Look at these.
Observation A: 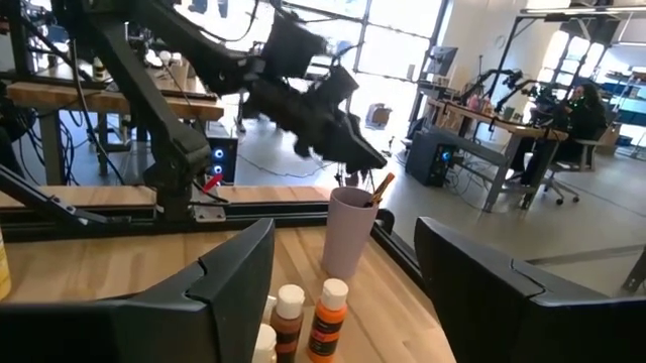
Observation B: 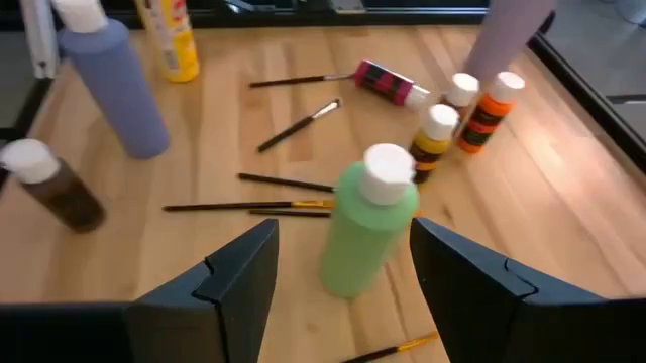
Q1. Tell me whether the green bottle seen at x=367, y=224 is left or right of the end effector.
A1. Right

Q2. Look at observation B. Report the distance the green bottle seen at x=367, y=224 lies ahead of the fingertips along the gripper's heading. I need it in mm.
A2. 67 mm

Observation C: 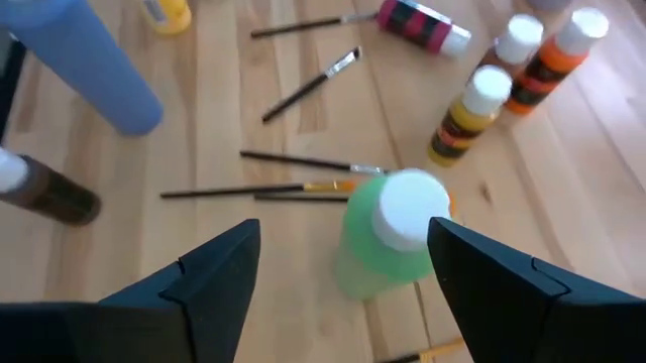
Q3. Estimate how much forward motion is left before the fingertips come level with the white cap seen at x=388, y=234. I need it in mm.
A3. 13 mm

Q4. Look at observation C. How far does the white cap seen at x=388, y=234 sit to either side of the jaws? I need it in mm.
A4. Right by 15 mm

